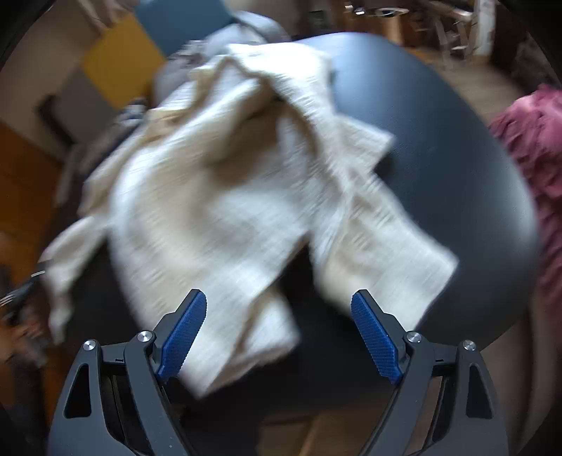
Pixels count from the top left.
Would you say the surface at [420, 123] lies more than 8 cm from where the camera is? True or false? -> true
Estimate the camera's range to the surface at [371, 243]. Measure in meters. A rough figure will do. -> Its depth is about 0.13 m.
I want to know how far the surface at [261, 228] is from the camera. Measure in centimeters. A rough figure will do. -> The depth is 15 cm.
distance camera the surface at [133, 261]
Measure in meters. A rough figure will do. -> About 0.15 m.
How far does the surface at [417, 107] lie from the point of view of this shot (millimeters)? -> That's 154 mm.
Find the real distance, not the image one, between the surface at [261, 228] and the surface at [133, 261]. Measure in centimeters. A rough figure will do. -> About 11 cm.
